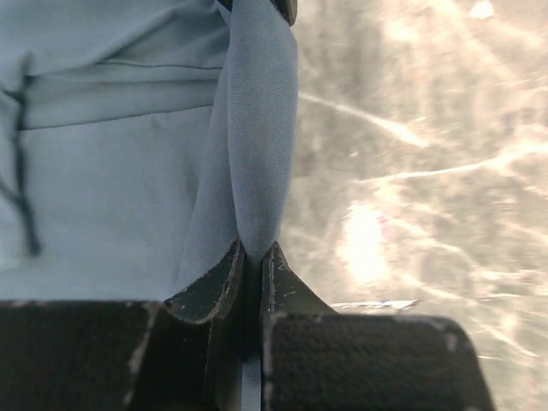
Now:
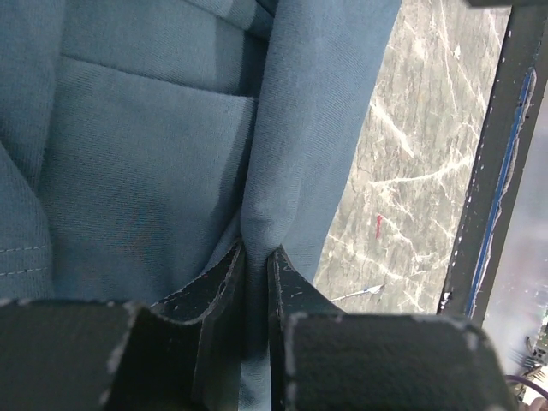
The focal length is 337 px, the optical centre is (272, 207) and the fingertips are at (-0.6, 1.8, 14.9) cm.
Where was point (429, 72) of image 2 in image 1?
[426, 48]
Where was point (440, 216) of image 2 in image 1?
[527, 218]
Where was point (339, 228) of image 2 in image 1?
[317, 228]
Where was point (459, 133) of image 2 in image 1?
[534, 102]
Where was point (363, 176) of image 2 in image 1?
[339, 176]
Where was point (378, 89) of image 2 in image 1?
[337, 88]
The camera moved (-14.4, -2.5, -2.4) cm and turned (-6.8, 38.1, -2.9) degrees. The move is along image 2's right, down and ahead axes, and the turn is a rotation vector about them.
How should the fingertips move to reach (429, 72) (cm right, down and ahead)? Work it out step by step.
Match in image 1: (426, 48)
Lens distortion: small
With the camera's turn undone = (426, 48) rotated by (6.8, -38.1, 2.9) degrees = (201, 12)
Parallax in x = 201 - 429 = -228 px
Pixels from centre = 201 - 272 = -71 px
Depth = (focal length · move right - pixels from centre · move ahead) / parallax = (337 · (-14.4) - (-71) · (-2.4)) / (-228) = (-4852.8 - 170.4) / (-228) = -5023.2 / (-228) = 22.0 cm
Right of the camera ≈ 10.4 cm
Down from the camera ≈ -9.0 cm
From the fingertips = (right, down, depth) - fingertips = (10.4, -9.0, 22.0) - (-0.6, 1.8, 14.9) = (11.0, -10.8, 7.1) cm
Between the fingers? no
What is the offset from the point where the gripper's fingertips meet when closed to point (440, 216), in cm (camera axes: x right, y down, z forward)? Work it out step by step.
Match in image 1: (527, 218)
Lens distortion: small
With the camera's turn undone = (527, 218) rotated by (6.8, -38.1, 2.9) degrees = (267, 184)
Parallax in x = 267 - 440 = -173 px
Pixels from centre = 267 - 272 = -5 px
Depth = (focal length · move right - pixels from centre · move ahead) / parallax = (337 · (-14.4) - (-5) · (-2.4)) / (-173) = (-4852.8 - 12) / (-173) = -4864.8 / (-173) = 28.1 cm
Right of the camera = (x - centre x) · depth / focal length = (440 - 272) · 28.1 / 337 = 14.0 cm
Down from the camera = (y - centre y) · depth / focal length = (216 - 207) · 28.1 / 337 = 0.8 cm
From the fingertips = (right, down, depth) - fingertips = (14.0, 0.8, 28.1) - (-0.6, 1.8, 14.9) = (14.6, -1.0, 13.2) cm
Between the fingers? no
